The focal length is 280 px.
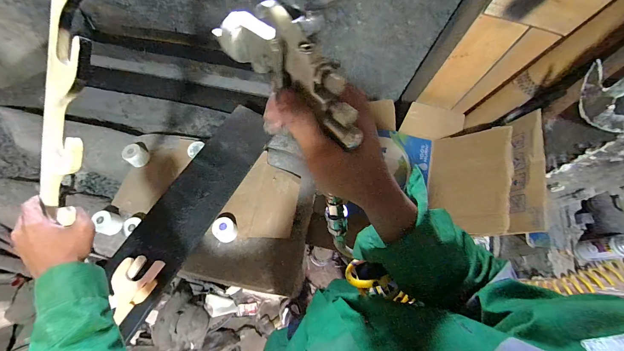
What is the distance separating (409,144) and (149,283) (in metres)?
0.933

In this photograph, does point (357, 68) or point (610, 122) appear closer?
point (610, 122)

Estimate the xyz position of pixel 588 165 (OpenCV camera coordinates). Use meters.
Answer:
(0.658, -0.023, 0.669)

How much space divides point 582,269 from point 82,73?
4.473 feet

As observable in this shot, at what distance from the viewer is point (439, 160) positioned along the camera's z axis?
1.035 metres

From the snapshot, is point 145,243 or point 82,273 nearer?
point 82,273

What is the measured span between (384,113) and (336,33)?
39.1cm

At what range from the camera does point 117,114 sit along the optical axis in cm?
112.9

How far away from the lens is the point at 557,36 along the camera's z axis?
2.451 feet

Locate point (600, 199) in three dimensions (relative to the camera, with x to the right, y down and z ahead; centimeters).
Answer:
(89.2, 7.3, 86.8)

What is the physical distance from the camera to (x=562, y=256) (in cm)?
95.2

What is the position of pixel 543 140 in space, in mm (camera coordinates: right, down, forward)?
(626, -95, 760)

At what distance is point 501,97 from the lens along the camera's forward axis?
0.974 meters

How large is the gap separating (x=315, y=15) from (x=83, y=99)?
1.205m

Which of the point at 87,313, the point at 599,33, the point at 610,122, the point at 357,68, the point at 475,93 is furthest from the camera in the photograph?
the point at 357,68

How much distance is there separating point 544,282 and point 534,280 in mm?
35

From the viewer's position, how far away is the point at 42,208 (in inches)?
15.80

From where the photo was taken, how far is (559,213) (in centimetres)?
98.4

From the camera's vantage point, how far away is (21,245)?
14.31 inches

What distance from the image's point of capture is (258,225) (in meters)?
0.886

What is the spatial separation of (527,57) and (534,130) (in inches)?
9.14

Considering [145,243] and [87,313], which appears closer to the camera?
[87,313]

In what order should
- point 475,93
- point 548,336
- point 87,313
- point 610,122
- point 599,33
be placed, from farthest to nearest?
point 475,93 → point 599,33 → point 610,122 → point 87,313 → point 548,336
